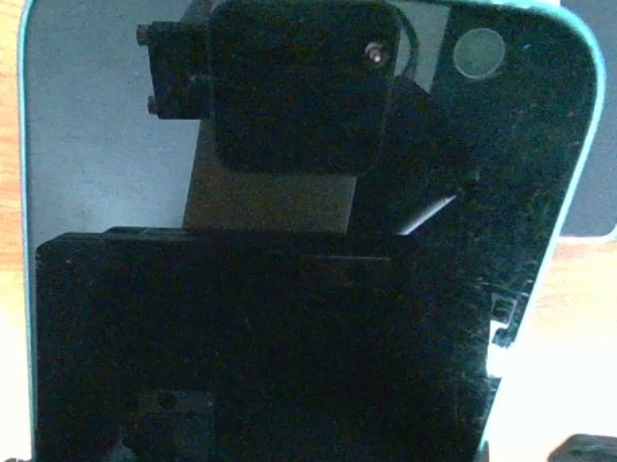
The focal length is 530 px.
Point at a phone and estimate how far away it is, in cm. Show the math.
Location: (298, 190)
Endpoints: (28, 305), (527, 305)
Size in pixels = 527 − 28 = 499 px
Real size ≈ 7.2 cm
Distance from the camera = focal length × real size / size in pixels = 530 × 7.2 / 499 = 7.6 cm
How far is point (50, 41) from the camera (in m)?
0.066
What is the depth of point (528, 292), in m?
0.070
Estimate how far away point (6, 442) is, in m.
0.162
